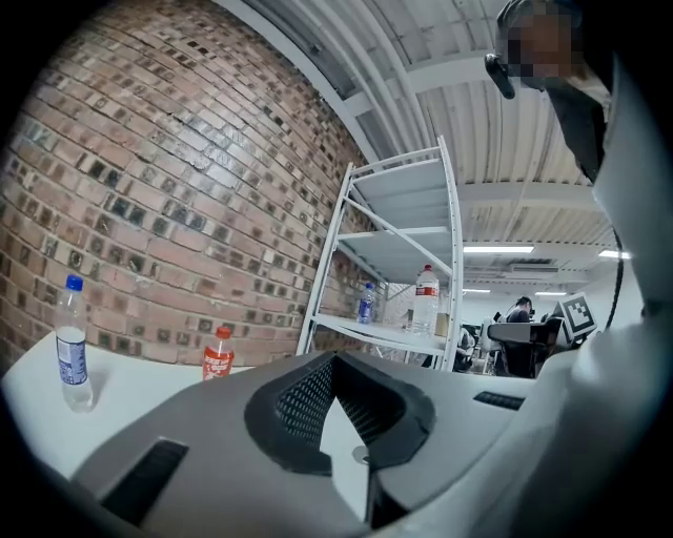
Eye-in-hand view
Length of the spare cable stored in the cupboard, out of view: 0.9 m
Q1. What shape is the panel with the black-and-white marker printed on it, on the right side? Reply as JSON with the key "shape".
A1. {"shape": "square"}

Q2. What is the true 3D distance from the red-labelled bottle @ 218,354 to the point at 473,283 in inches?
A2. ~216.8 inches

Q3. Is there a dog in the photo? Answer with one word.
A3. No

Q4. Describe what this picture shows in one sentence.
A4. A wide-angle view from a gripper shows bottles on a white table and on a metal shelf beside a brick wall, with a work area in the background.

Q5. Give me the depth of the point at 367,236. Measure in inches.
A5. ~29.5 inches

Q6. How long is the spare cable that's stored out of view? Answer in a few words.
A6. 0.9 m

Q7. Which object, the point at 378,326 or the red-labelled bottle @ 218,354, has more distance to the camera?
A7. the point at 378,326

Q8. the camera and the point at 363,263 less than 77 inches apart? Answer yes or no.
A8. yes

